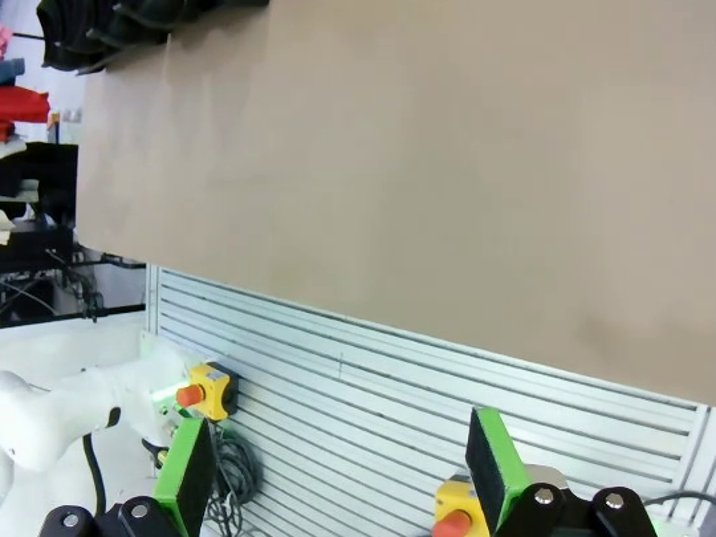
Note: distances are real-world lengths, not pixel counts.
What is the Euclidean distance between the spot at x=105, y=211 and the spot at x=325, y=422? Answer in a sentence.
As the crow flies, the spot at x=105, y=211 to the spot at x=325, y=422 is 540 mm.
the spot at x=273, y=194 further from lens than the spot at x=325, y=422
No.
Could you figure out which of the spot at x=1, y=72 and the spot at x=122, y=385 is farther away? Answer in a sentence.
Comparing the spot at x=122, y=385 and the spot at x=1, y=72, the more distant object is the spot at x=1, y=72.
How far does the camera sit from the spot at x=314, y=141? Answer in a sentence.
The range from the camera to the spot at x=314, y=141 is 507 mm.
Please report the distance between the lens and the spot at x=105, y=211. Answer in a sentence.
The estimated depth of the spot at x=105, y=211 from the camera is 790 mm.
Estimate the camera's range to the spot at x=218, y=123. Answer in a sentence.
The spot at x=218, y=123 appears at a camera distance of 596 mm.
